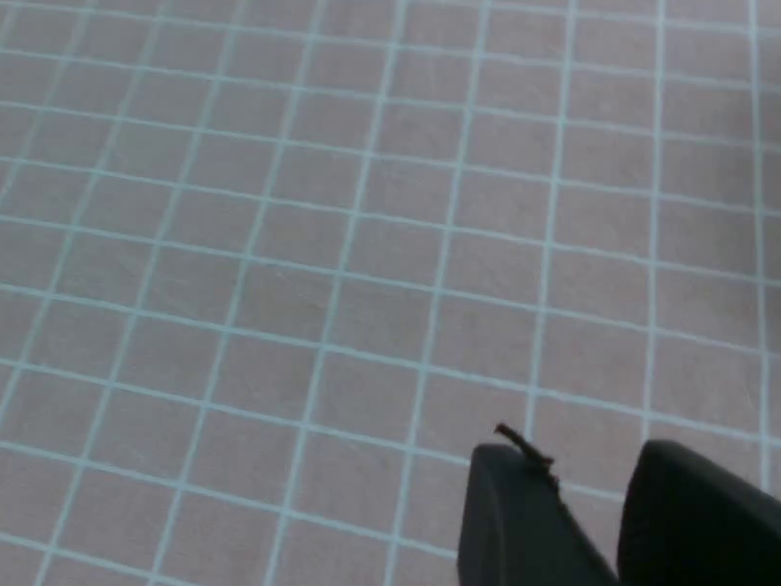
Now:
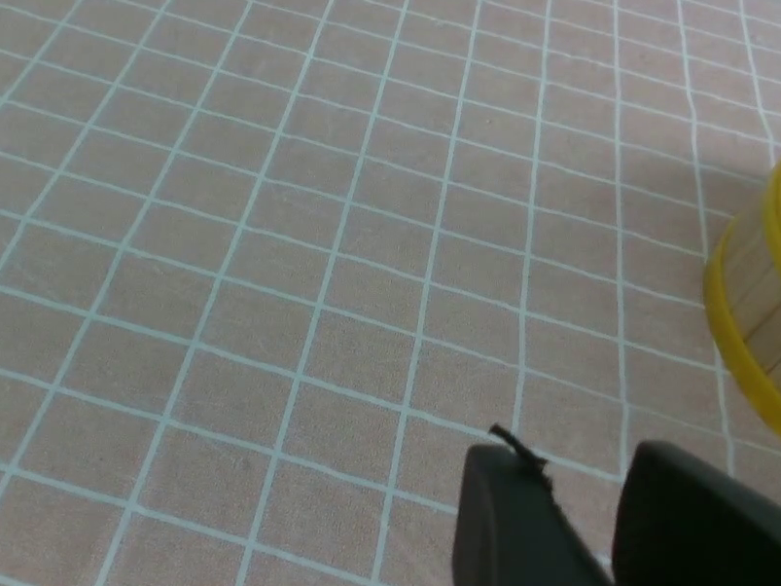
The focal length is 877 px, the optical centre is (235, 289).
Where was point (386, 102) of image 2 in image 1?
[491, 36]
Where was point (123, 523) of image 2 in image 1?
[280, 527]
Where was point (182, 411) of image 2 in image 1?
[319, 414]
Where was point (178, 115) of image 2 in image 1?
[280, 99]
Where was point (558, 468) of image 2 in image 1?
[689, 427]
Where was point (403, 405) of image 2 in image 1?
[530, 385]
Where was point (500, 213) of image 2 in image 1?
[622, 150]
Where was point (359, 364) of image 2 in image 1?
[482, 343]
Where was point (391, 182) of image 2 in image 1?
[504, 134]
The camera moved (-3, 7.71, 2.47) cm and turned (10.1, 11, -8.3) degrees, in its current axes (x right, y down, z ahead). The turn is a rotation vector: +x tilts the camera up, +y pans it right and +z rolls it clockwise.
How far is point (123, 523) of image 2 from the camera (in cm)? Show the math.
Match in image 1: (280, 527)
Lens distortion: small
With the camera's turn undone = (280, 527) rotated by (-10.1, -11, 8.3) degrees = (58, 699)
Shift in y = 699 - 523 = 176 px
Pixels from centre = 699 - 289 = 410 px
Depth = (focal length × move down - pixels from centre × move ahead) / shift = (877 × 7.71 - 410 × 2.47) / 176 = (6761.67 - 1012.7) / 176 = 5748.97 / 176 = 32.7 cm
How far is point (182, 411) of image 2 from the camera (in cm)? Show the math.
Match in image 1: (319, 414)
Lens distortion: small
With the camera's turn undone = (319, 414) rotated by (-10.1, -11, 8.3) degrees = (119, 577)
Shift in y = 577 - 411 = 166 px
Pixels from centre = 577 - 289 = 288 px
Depth = (focal length × move down - pixels from centre × move ahead) / shift = (877 × 7.71 - 288 × 2.47) / 166 = (6761.67 - 711.36) / 166 = 6050.31 / 166 = 36.4 cm
